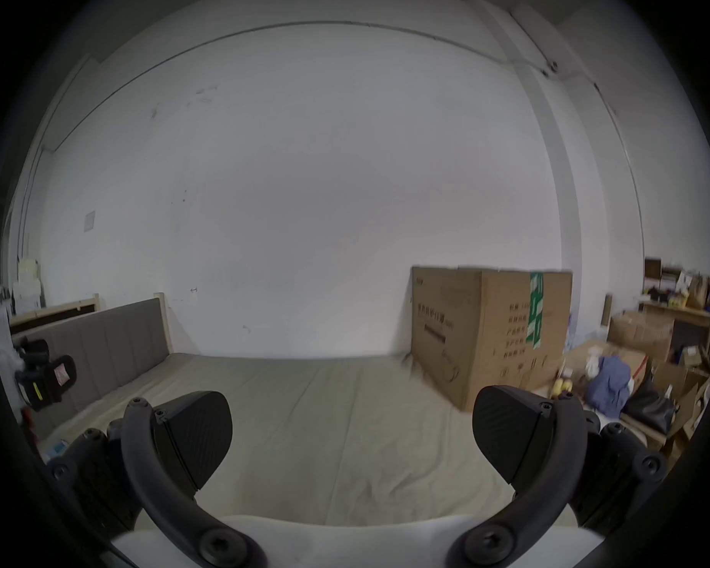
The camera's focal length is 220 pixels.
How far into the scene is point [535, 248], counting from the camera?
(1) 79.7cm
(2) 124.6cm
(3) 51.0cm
(2)
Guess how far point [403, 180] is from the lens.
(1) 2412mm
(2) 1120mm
(2)
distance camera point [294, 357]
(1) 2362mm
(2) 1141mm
(2)
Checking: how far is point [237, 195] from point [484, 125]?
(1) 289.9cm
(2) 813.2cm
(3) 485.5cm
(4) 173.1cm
(4)
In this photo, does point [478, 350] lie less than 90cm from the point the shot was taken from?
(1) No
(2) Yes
(2)
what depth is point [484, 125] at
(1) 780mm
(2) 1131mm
(2)
